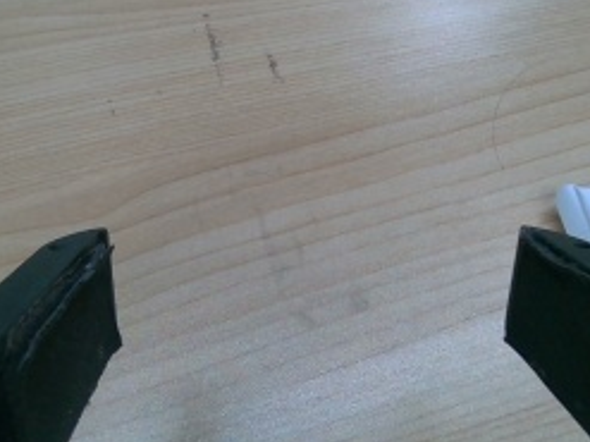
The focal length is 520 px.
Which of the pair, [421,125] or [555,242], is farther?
[421,125]

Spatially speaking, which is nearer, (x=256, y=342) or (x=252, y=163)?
(x=256, y=342)

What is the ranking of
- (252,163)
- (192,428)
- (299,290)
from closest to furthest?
1. (192,428)
2. (299,290)
3. (252,163)

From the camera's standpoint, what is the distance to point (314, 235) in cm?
16.4

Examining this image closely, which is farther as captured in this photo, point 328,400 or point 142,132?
point 142,132

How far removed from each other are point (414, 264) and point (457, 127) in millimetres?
57

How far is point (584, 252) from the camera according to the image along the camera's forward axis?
0.281 feet

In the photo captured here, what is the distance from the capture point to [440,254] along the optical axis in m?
0.161

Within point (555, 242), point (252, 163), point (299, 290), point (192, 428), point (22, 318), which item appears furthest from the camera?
point (252, 163)

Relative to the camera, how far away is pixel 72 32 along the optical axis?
0.705ft

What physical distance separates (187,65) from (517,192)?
13.0cm

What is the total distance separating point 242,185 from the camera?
174 mm

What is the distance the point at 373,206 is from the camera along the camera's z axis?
0.557 ft

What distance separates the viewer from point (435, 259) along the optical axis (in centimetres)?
16.0

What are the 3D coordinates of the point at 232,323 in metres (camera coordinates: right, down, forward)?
(-0.018, 0.030, 0.149)

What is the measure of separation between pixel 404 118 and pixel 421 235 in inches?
1.90

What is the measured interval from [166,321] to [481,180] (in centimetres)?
11.1

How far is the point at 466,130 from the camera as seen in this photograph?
7.34 inches

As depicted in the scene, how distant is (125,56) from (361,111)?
3.87 inches

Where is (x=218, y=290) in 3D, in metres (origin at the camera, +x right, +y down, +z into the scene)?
(-0.023, 0.021, 0.154)

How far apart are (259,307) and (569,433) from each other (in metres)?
0.086

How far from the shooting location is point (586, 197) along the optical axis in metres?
0.158

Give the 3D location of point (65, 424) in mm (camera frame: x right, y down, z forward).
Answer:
(-35, 31, 76)
